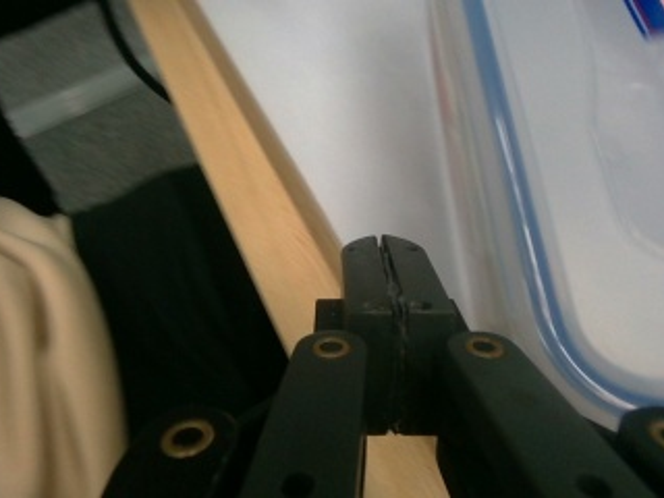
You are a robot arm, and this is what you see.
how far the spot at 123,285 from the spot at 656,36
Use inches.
12.3 inches.
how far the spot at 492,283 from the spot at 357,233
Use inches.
2.2 inches.
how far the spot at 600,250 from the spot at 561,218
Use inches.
0.8 inches.
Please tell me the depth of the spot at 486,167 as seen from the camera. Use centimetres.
18.7 centimetres.
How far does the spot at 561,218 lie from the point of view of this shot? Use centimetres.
18.2 centimetres.
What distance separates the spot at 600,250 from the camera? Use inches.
6.9 inches.
